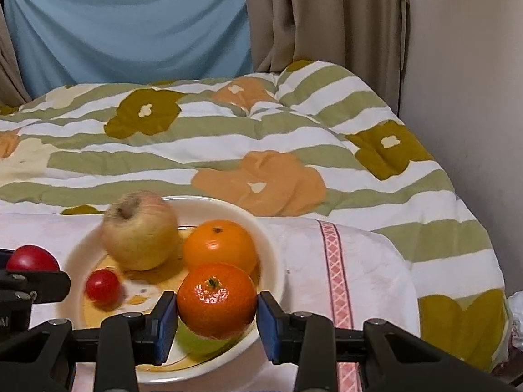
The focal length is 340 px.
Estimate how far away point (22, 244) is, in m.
0.369
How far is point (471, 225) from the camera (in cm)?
49.7
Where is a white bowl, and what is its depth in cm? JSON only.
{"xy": [192, 209], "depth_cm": 34.6}
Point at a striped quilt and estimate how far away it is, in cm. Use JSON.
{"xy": [304, 141], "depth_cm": 76.6}
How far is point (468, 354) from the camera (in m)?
0.401
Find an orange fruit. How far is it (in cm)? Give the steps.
Position in the image: (215, 297)
Edge pixels: (176, 301), (256, 301)
Size in the image = 256 - 176 = 80 px
Physical size: about 3.2 cm
Depth = focal length * physical size / size in the image = 340 * 3.2 / 80 = 13.6 cm
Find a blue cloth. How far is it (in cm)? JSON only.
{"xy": [162, 16], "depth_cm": 127.3}
